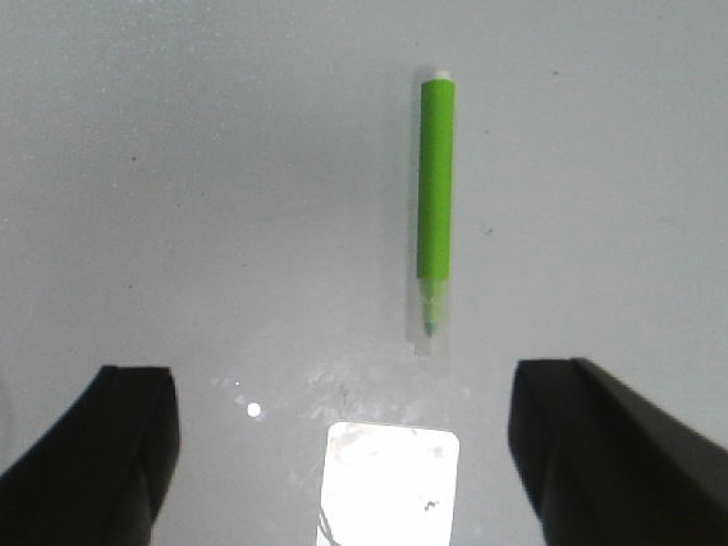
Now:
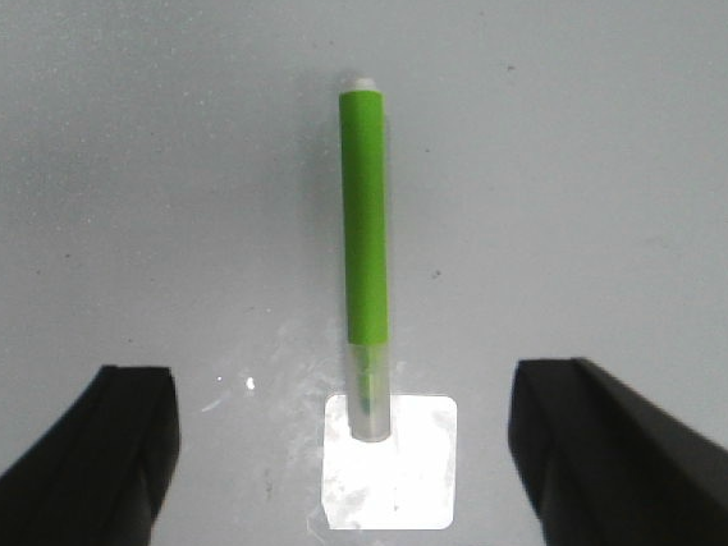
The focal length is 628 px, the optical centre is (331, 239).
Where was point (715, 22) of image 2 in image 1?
[720, 48]
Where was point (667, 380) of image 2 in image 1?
[671, 331]
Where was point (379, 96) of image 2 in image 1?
[453, 86]
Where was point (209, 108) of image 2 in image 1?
[318, 87]
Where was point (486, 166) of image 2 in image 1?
[533, 148]
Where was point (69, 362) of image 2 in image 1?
[196, 277]
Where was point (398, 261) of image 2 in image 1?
[458, 218]
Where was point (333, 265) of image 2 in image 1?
[406, 217]
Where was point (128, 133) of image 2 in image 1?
[255, 102]
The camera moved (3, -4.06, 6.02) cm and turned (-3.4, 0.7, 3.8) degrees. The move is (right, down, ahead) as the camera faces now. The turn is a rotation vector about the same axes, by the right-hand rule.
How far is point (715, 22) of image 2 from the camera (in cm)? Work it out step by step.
Same point in image 1: (720, 48)
Lens distortion: small
Without the rotation = (720, 48) rotated by (3.4, -0.7, -3.8) degrees = (703, -18)
Disparity in y = -18 - 22 = -40 px
Pixels from centre = -18 - 239 = -257 px
Depth = (focal length × move down - pixels from centre × move ahead) / disparity = (628 × (-4.06) - (-257) × 6.02) / (-40) = (-2549.68 - (-1547.14)) / (-40) = -1002.54 / (-40) = 25.1 cm
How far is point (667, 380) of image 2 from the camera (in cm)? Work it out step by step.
Same point in image 1: (671, 331)
Lens distortion: small
Without the rotation = (671, 331) rotated by (3.4, -0.7, -3.8) degrees = (663, 271)
Disparity in y = 271 - 380 = -109 px
Pixels from centre = 271 - 239 = 32 px
Depth = (focal length × move down - pixels from centre × move ahead) / disparity = (628 × (-4.06) - 32 × 6.02) / (-109) = (-2549.68 - 192.64) / (-109) = -2742.32 / (-109) = 25.2 cm
